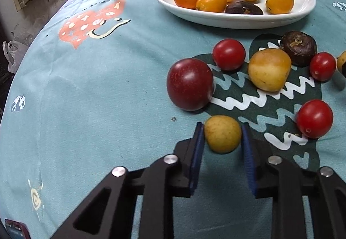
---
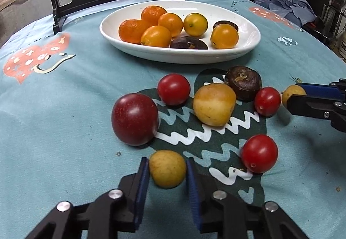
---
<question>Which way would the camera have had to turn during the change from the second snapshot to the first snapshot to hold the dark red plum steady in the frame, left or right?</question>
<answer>Right.</answer>
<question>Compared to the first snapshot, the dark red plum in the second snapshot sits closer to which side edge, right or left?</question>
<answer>Left.</answer>
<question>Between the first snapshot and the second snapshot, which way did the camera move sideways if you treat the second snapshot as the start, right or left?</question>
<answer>Left.</answer>
